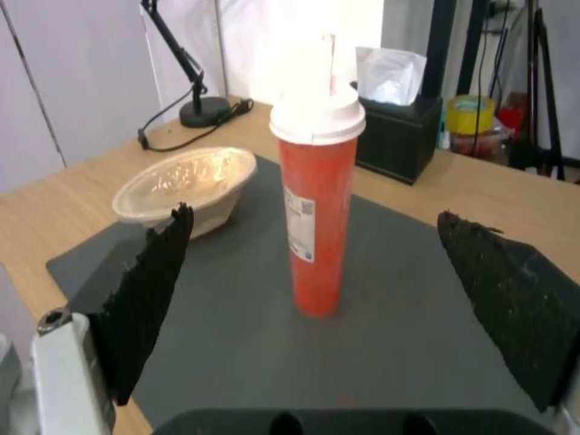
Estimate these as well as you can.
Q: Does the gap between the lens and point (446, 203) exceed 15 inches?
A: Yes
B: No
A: A
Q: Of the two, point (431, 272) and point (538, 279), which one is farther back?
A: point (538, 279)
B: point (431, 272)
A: B
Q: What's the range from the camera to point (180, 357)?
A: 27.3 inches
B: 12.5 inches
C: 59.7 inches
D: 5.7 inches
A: B
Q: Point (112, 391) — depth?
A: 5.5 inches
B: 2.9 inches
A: B
